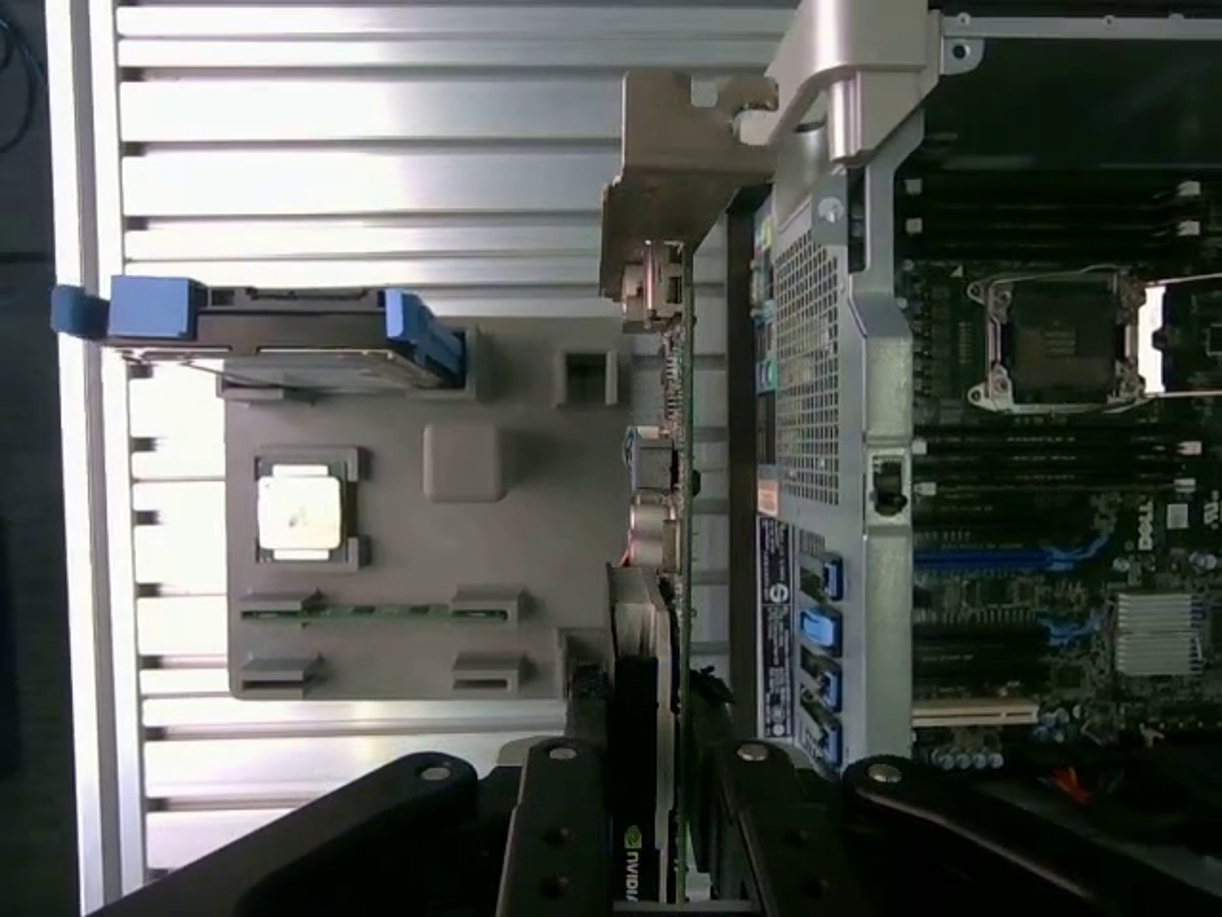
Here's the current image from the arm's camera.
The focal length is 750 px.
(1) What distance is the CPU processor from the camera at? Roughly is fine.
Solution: 401 mm
